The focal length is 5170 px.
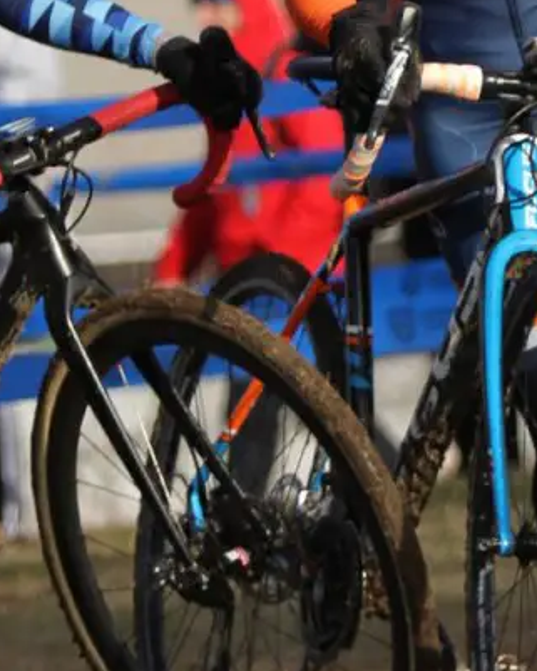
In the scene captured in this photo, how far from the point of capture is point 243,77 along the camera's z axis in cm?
1009

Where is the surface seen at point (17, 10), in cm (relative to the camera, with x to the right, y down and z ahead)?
(-51, -66, 1052)

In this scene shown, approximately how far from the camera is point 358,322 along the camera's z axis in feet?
34.6

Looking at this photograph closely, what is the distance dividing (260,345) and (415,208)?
648mm

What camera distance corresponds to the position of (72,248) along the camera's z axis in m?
9.96

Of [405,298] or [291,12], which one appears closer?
[291,12]

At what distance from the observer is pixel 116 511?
37.9 ft

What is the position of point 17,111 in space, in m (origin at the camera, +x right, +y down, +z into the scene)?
(-0.80, -0.72, 16.51)

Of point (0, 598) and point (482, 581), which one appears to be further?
point (0, 598)

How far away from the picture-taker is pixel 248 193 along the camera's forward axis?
17853 mm

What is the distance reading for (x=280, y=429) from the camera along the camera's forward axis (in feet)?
32.5

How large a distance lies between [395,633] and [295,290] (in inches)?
58.4

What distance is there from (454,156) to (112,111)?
100cm

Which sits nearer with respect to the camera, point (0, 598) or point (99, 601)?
point (99, 601)

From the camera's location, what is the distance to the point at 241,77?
10.1m

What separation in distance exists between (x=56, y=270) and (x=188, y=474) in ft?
2.10

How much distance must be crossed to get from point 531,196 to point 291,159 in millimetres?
7920

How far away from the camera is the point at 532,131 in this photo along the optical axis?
9763 mm

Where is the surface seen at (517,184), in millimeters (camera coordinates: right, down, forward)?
(463, -280, 9603)

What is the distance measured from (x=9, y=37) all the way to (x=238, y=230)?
1.27 m

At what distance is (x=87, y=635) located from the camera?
10534 millimetres
